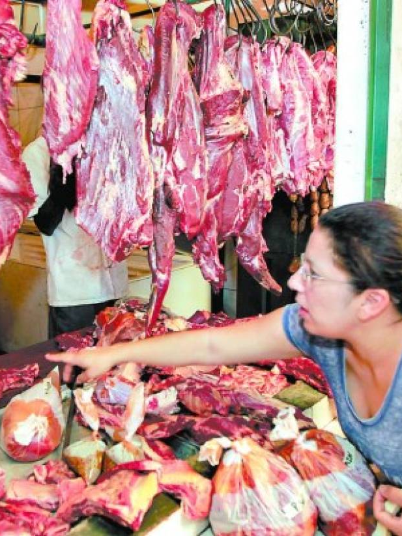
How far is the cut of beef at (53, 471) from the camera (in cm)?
202.1
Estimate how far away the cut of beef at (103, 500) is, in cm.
177.4
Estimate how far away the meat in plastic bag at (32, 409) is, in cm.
217.4
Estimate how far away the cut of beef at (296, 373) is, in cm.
287.1
